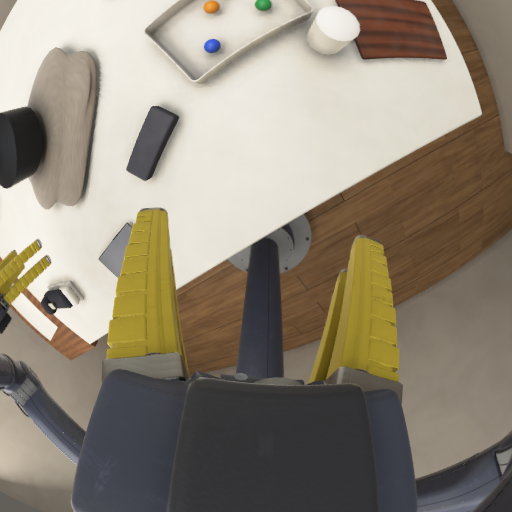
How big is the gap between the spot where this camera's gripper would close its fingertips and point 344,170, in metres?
0.287

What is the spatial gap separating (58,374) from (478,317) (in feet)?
11.573

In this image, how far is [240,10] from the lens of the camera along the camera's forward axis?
182 millimetres

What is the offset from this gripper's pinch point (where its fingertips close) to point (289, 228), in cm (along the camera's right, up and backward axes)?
(17.6, 14.0, -100.1)

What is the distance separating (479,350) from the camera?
2.767ft

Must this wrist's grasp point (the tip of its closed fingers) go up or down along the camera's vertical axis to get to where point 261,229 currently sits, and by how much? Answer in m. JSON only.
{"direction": "up", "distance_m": 0.045}

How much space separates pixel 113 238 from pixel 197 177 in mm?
273

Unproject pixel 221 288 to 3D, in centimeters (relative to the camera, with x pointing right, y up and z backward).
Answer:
(-25.1, -23.6, -156.0)

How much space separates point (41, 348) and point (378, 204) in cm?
287.9

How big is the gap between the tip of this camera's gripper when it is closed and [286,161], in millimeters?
253

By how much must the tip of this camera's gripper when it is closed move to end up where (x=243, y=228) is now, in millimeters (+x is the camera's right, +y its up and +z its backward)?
(-27, 47, -276)

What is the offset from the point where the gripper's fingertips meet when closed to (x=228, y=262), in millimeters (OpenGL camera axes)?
(-182, -49, -1269)

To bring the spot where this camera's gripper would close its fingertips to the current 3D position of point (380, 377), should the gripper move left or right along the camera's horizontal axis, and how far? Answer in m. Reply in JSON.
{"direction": "right", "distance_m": 0.037}

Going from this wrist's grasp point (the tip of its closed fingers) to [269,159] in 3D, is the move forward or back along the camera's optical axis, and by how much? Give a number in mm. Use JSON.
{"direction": "forward", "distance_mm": 195}

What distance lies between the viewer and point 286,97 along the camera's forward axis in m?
0.277

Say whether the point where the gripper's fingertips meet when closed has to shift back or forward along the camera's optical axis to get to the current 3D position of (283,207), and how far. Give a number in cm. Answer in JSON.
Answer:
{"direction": "forward", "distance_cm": 24.6}

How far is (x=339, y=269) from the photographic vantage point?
1407 millimetres

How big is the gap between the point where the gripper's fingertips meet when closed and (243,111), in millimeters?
269

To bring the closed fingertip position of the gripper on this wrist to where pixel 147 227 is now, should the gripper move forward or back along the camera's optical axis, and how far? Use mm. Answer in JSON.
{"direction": "back", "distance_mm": 40}

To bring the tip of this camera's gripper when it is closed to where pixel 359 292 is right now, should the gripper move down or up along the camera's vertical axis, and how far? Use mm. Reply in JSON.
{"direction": "down", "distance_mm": 23}
